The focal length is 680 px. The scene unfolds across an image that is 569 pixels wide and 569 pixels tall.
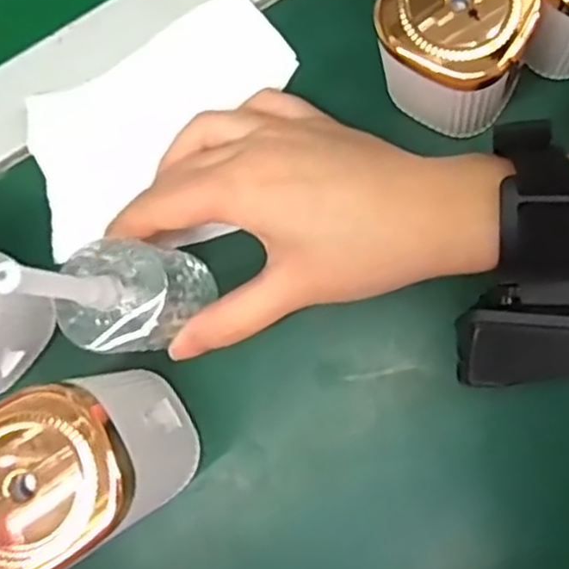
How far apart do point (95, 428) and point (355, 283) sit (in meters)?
0.094

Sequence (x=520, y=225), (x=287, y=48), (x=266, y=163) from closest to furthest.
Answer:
(x=520, y=225), (x=266, y=163), (x=287, y=48)

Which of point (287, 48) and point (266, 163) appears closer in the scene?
point (266, 163)

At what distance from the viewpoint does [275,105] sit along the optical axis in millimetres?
290

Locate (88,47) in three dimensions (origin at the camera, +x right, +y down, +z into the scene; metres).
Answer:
(-0.086, -0.109, 0.324)

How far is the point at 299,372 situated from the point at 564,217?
0.133 metres

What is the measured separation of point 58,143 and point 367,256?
156mm

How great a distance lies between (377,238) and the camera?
24.2cm

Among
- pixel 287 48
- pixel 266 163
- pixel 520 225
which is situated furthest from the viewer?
pixel 287 48

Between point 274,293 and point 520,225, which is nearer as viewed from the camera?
point 520,225

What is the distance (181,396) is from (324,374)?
6.0cm

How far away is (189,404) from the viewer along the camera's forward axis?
0.309 meters

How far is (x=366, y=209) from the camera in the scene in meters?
0.240

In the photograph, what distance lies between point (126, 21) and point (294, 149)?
12.4cm

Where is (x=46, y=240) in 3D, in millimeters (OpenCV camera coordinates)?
(-98, -22, 324)

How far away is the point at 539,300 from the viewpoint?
0.244 m

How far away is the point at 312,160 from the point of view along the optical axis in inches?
9.73

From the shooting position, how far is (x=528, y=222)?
8.86 inches

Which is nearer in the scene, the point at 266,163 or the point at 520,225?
the point at 520,225

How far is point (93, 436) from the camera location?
0.789 ft

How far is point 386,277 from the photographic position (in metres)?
0.250

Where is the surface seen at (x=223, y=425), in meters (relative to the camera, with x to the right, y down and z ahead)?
(-0.022, 0.057, 0.308)
